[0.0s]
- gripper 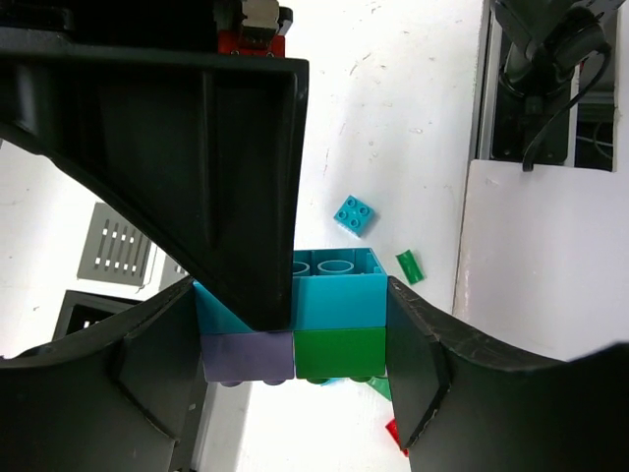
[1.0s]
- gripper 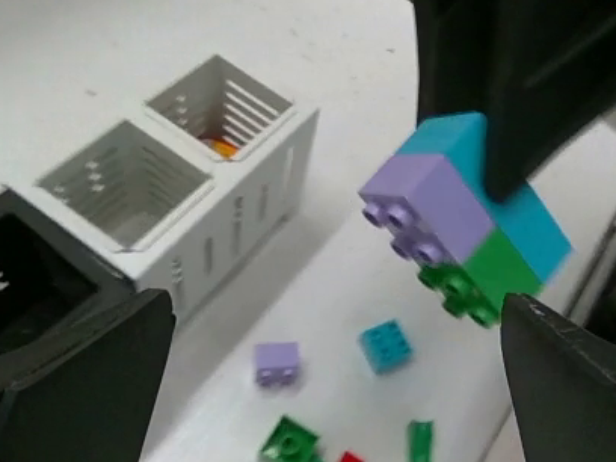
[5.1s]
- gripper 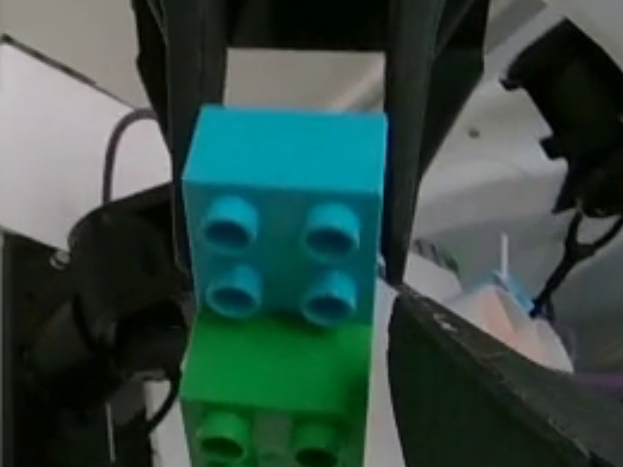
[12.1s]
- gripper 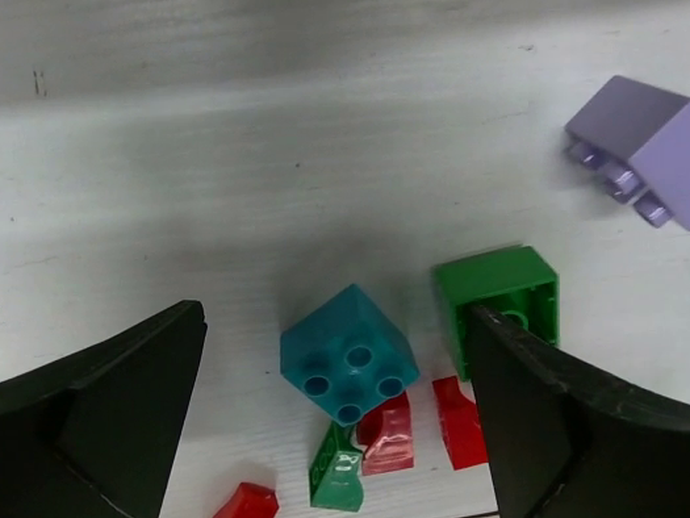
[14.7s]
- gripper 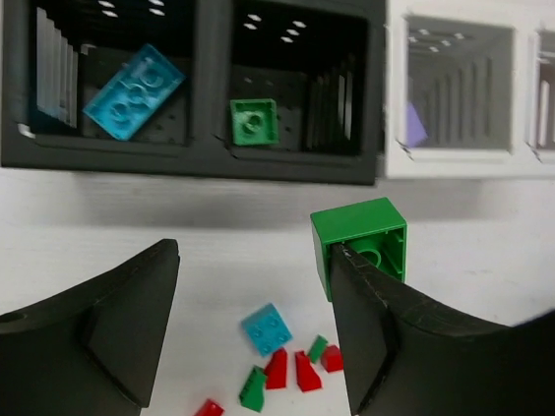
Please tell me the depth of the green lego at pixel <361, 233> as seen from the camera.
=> Estimated at 5.5 in.
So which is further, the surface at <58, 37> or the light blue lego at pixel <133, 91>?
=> The light blue lego at pixel <133, 91> lies farther out.
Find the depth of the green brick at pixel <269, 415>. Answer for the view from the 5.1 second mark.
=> That's 6.2 in.
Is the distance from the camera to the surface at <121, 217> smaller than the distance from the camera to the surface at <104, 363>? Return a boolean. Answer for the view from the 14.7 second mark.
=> false
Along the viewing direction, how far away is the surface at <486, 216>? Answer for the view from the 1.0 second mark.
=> Approximately 7.4 in.
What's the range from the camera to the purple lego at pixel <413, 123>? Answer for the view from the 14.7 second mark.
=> Around 11.9 in.
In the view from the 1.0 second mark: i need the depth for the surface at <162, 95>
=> The depth is 16.9 in.
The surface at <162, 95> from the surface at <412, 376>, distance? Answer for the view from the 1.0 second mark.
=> Estimated: 11.4 in.
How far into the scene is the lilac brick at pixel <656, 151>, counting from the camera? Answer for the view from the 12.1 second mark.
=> 4.7 in from the camera.
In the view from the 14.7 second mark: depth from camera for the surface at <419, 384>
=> About 2.4 in.
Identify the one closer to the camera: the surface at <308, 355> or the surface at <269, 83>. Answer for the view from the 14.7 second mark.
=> Going with the surface at <269, 83>.
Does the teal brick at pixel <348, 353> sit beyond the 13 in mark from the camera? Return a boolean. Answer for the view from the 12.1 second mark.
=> false
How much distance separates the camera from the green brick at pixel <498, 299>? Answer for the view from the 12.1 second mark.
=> It's roughly 5.9 in from the lens.
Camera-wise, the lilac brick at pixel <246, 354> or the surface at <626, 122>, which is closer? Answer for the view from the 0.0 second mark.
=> Should be the lilac brick at pixel <246, 354>.
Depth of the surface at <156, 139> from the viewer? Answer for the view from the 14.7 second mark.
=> Depth: 11.2 in.
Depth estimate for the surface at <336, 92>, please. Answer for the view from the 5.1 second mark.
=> 32.7 in from the camera.
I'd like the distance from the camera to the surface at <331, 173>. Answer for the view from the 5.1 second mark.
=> Looks like 6.0 in.
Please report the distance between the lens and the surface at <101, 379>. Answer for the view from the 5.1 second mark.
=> Depth: 20.7 in.
